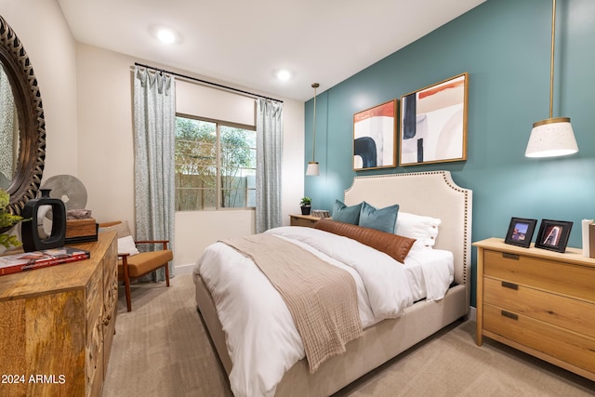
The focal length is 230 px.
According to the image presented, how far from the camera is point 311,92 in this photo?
13.6 feet

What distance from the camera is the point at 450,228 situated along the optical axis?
2297 millimetres

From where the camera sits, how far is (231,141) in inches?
154

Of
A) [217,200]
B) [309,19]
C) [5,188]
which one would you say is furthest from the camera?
[217,200]

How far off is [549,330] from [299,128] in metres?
4.07

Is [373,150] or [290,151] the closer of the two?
[373,150]

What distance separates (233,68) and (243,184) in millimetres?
1768

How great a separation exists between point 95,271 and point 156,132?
2604mm

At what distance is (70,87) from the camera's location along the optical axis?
2.56m

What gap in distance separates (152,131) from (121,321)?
225cm

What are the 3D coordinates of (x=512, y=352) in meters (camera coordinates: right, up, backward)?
(1.65, -1.18, -1.80)

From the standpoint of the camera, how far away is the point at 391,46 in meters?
2.80

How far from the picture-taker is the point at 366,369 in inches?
59.1

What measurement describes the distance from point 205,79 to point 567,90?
3982 millimetres

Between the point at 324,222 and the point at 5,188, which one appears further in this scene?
the point at 324,222

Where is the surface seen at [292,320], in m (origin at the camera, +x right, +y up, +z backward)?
(-0.03, -0.62, -1.19)

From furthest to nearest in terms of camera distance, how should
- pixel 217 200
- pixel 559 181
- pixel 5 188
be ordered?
pixel 217 200
pixel 559 181
pixel 5 188

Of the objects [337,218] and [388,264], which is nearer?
[388,264]

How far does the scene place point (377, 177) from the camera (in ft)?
10.1

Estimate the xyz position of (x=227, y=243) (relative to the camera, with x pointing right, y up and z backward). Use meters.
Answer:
(-0.67, -0.42, -2.23)

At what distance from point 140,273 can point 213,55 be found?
2752 mm

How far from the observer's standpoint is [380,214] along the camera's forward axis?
228 centimetres

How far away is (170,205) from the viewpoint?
10.7 feet
